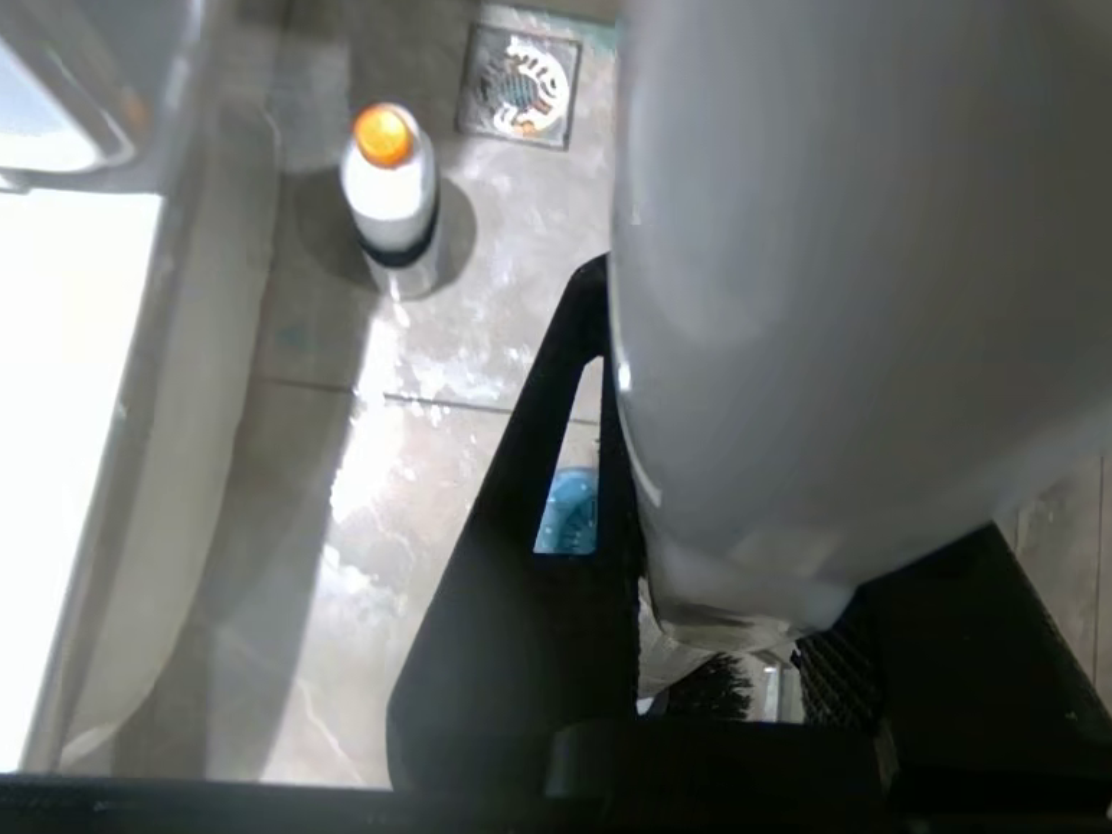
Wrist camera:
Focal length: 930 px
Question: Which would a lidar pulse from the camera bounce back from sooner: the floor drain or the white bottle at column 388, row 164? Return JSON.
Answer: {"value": "the white bottle"}

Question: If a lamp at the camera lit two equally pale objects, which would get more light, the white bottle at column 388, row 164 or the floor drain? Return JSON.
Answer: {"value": "the white bottle"}

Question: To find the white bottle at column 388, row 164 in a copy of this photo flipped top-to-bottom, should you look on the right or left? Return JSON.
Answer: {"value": "left"}

